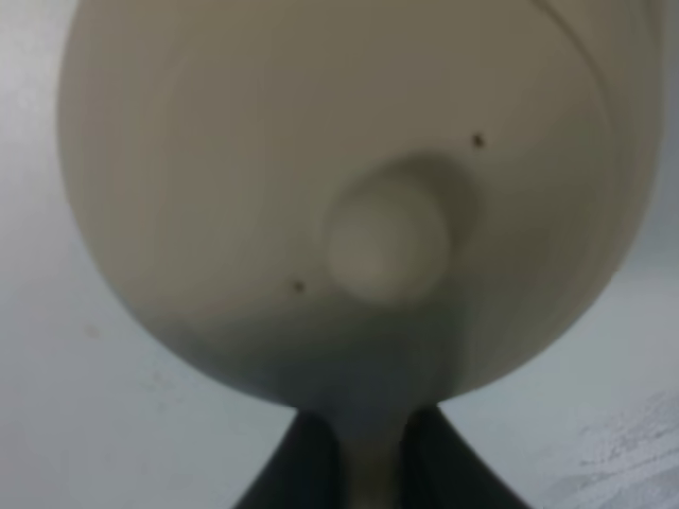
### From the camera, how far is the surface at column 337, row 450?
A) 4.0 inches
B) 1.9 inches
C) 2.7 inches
A) 4.0 inches

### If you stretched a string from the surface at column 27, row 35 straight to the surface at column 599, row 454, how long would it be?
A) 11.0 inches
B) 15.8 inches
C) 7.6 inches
C) 7.6 inches

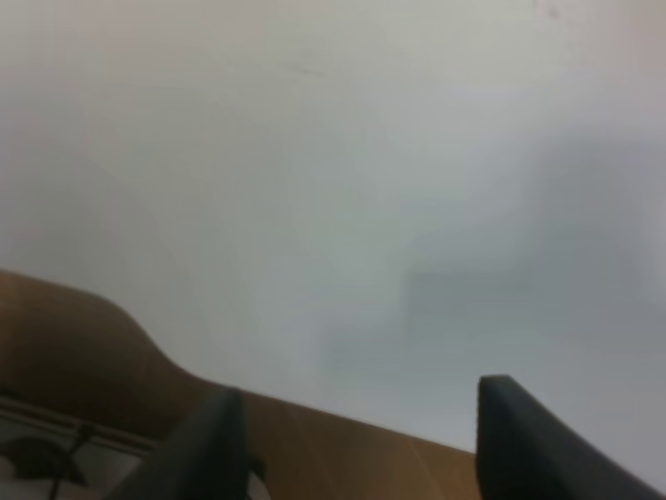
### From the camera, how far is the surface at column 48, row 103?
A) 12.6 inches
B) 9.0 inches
A) 12.6 inches

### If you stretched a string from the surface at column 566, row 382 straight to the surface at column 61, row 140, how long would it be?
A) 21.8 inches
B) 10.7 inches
B) 10.7 inches

